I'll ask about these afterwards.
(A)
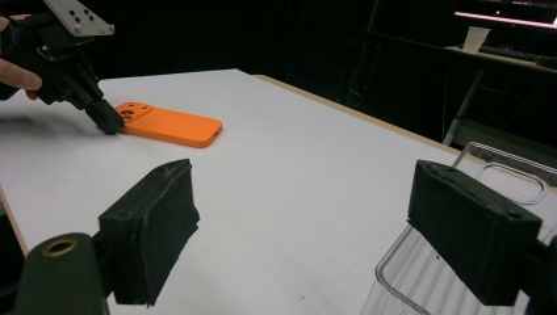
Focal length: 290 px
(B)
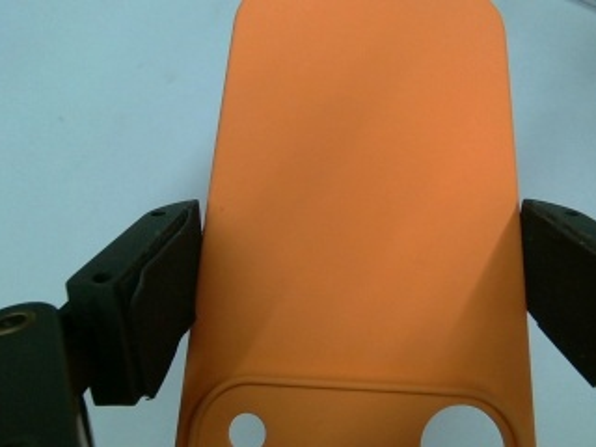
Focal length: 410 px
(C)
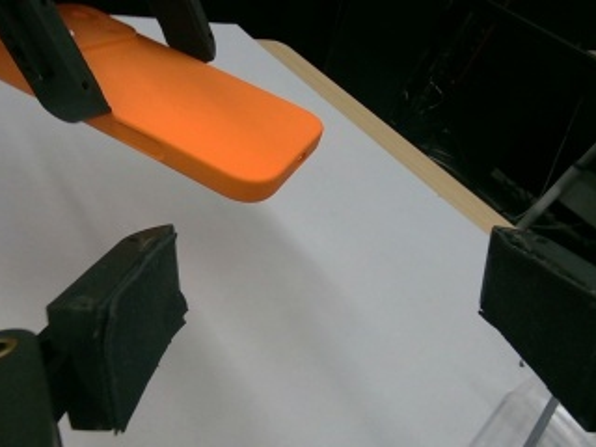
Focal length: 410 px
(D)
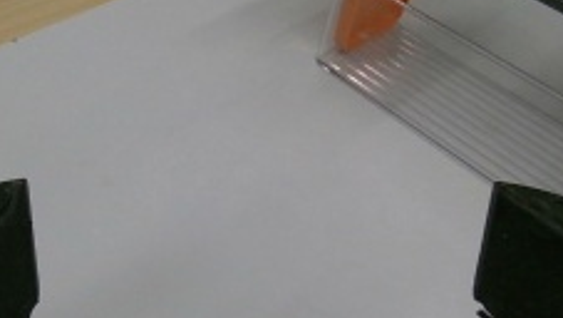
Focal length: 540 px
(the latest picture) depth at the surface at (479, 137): 15 inches
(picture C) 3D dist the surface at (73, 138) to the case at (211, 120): 8 inches
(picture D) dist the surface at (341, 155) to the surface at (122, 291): 6 inches
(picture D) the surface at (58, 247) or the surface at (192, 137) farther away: The surface at (192, 137)
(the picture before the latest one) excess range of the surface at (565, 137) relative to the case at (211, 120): 54 inches
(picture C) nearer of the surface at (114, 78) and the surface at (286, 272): The surface at (114, 78)
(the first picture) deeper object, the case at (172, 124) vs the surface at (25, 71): The case at (172, 124)
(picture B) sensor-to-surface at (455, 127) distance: 4 inches
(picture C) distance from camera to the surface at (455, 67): 74 inches
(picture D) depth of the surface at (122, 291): 10 inches
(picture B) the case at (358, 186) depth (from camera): 4 inches
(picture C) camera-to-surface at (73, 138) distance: 12 inches
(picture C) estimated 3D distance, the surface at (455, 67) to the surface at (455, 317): 74 inches
